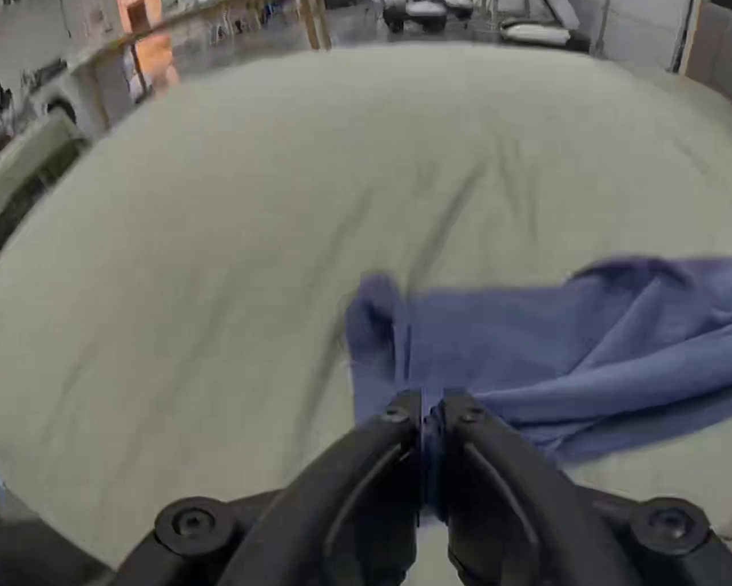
Pick the farther one: point (328, 147) or point (432, 307). Answer in a sentence.
Given point (328, 147) and point (432, 307), the farther one from the lens is point (328, 147).
So how far away from us is point (559, 109) in this picture? Answer in a sentence.
The photo places point (559, 109) at a depth of 39.9 centimeters.
Is point (439, 141) in excess of 20 centimeters from the lens? (Y/N)
Y
Which one is more in the foreground, point (522, 351) or point (376, 177)? Answer in a sentence.
In this photo, of point (522, 351) and point (376, 177), the one closer to the camera is point (522, 351).
What distance is point (386, 71) from the camera at? Answer in a sentence.
The distance from the camera to point (386, 71) is 57.9 centimeters.
